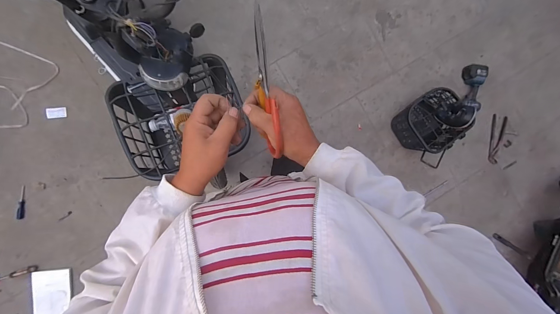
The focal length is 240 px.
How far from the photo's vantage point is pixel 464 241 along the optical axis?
10.86 inches

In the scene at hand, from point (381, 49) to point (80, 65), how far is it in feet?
5.591

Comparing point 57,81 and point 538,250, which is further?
point 538,250

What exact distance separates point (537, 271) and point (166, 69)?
2.197 meters

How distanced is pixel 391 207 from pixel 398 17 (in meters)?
1.612

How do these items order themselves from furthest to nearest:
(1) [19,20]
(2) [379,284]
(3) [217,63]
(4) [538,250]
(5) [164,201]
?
(4) [538,250] → (1) [19,20] → (3) [217,63] → (5) [164,201] → (2) [379,284]

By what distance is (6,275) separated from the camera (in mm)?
1229

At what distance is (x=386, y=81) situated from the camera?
58.93 inches

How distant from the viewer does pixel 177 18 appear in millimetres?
1355

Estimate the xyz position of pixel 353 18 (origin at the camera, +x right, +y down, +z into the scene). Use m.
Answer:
(0.444, -0.840, 1.486)

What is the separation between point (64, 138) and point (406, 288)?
1674mm

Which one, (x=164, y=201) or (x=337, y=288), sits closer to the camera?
(x=337, y=288)

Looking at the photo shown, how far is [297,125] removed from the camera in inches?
13.03

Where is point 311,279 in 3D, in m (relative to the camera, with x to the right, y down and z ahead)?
(0.025, 0.098, 0.196)

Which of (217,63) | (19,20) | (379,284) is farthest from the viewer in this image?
(19,20)

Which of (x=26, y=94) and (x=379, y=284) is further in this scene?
(x=26, y=94)

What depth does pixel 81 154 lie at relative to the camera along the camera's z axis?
4.291 feet

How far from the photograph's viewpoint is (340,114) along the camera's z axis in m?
1.461

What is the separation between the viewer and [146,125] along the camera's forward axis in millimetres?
780

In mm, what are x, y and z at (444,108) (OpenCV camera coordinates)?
(835, -249, 1242)

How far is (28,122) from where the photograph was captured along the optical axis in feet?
4.159

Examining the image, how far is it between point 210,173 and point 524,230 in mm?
2211

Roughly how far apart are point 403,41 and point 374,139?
628 mm
